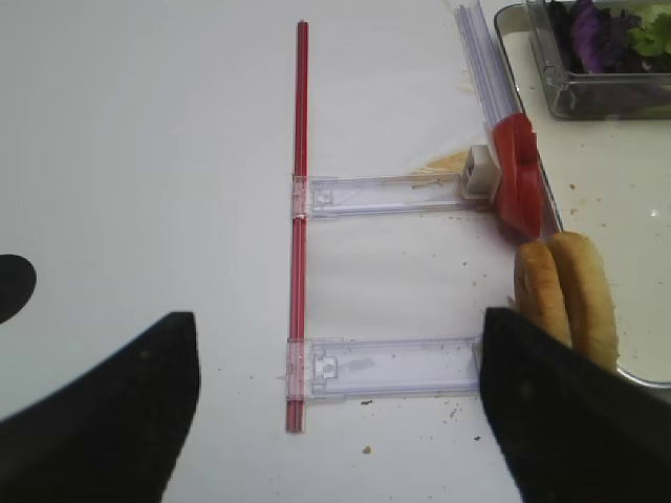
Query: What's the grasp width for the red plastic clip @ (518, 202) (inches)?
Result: 1 inch.
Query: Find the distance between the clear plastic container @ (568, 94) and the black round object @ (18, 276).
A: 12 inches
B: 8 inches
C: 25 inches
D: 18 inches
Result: D
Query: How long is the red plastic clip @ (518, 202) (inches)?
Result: 3 inches.
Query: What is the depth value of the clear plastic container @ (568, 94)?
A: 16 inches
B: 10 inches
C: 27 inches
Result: A
